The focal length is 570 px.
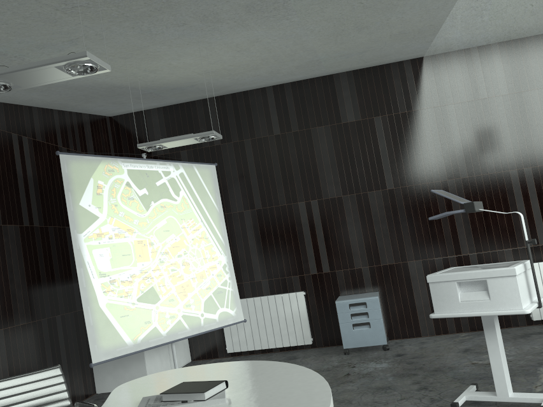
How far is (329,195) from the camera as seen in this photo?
6.80 metres

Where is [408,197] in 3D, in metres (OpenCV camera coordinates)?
(1.60, -0.07, 6.62)

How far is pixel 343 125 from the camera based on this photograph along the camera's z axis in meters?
6.85

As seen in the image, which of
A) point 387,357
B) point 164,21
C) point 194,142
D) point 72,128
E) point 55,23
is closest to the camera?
point 55,23

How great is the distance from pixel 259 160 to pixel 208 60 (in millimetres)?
2233

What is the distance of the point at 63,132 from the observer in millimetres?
6203

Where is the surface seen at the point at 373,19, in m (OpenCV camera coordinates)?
(0.79, -1.43, 4.41)

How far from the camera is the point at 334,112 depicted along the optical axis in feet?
22.6

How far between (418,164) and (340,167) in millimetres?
916

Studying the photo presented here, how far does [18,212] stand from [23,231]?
180 millimetres

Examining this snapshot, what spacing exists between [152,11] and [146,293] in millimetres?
2783

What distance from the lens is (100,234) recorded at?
4952 millimetres

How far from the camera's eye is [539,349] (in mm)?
5148

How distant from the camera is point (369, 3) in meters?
3.92

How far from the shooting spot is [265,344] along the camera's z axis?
22.3ft

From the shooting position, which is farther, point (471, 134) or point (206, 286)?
point (471, 134)

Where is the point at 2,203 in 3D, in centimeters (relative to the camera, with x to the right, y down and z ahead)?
(-235, 0, 496)

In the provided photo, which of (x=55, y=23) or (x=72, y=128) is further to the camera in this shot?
(x=72, y=128)

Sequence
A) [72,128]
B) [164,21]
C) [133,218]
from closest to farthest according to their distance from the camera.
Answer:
[164,21] → [133,218] → [72,128]

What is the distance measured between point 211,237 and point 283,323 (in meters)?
1.47

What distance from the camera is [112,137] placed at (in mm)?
7382

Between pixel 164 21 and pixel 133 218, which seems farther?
pixel 133 218

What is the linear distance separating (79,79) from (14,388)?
2730 millimetres
